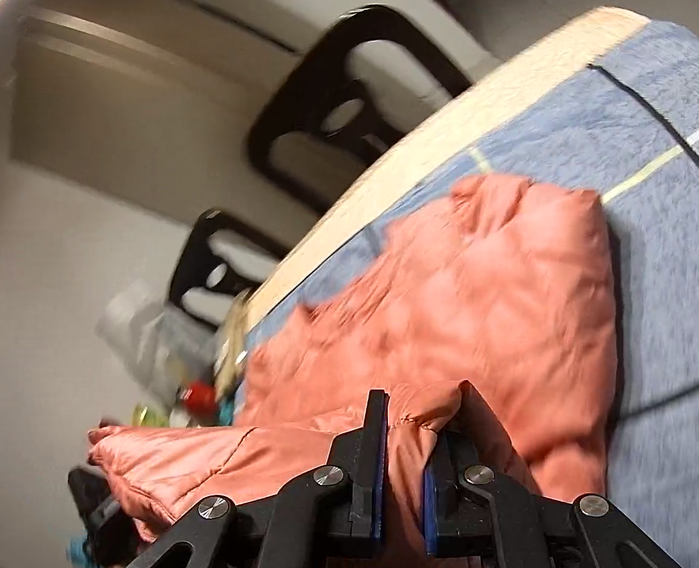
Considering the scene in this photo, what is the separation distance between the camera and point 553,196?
0.235 m

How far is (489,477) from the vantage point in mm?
70

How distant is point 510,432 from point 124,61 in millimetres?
1109

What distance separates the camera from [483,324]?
0.748 ft

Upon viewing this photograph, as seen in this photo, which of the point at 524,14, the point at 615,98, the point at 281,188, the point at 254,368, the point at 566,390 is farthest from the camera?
the point at 524,14

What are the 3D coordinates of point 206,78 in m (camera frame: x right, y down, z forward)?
(-0.381, -0.525, 0.804)

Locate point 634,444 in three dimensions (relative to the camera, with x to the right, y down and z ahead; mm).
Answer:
(167, 95, 158)

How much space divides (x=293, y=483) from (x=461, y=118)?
0.427 metres

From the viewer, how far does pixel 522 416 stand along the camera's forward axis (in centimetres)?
18.9

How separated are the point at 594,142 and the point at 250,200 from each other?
1102 mm

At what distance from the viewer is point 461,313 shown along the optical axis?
249mm

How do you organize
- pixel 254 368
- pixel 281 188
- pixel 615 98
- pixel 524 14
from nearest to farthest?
pixel 615 98 → pixel 254 368 → pixel 281 188 → pixel 524 14

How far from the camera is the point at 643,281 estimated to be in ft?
0.610

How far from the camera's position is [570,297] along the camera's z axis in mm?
180

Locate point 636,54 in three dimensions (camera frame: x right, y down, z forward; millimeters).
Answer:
(245, -217, 211)

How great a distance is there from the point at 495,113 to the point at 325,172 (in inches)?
30.13

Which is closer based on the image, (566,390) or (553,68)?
(566,390)

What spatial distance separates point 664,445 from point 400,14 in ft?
1.716

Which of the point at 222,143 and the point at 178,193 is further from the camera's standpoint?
the point at 178,193

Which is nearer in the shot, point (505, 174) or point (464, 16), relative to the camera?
point (505, 174)

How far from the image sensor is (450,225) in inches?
12.06

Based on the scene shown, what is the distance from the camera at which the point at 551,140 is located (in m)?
0.277

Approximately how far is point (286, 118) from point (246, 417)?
0.468m
